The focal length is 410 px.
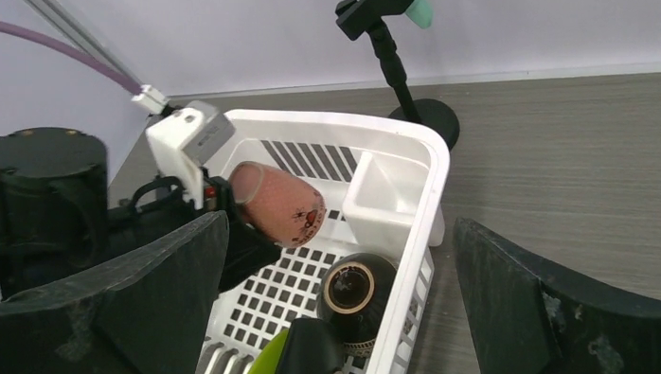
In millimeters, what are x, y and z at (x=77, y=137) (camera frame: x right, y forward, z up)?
(-155, 253, 30)

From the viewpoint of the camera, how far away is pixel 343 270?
0.429 m

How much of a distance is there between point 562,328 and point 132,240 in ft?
0.929

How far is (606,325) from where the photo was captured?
6.2cm

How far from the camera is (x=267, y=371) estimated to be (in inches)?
13.60

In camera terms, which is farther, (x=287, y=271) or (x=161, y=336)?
(x=287, y=271)

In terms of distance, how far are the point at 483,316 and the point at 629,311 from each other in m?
0.056

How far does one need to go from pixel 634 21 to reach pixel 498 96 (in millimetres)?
171

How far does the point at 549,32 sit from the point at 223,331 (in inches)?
22.20

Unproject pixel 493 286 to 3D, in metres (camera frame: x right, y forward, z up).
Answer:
(0.044, 0.108, -0.027)

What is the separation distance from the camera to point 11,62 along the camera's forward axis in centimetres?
73.3

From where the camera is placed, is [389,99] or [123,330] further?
[389,99]

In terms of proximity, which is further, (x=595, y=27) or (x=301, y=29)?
(x=301, y=29)

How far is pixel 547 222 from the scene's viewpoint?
1.438 feet

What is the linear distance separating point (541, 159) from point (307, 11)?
0.388m

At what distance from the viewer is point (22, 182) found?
223 mm

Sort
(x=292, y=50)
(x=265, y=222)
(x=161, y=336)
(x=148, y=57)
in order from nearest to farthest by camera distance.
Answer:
1. (x=161, y=336)
2. (x=265, y=222)
3. (x=292, y=50)
4. (x=148, y=57)

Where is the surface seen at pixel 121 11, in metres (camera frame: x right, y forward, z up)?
(-0.374, 0.736, 0.315)

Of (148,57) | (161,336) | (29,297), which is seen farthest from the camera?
(148,57)

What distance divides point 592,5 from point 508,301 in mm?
509

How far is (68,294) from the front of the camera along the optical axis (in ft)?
0.252

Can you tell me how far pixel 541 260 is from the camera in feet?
0.324

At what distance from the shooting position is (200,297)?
12.7cm
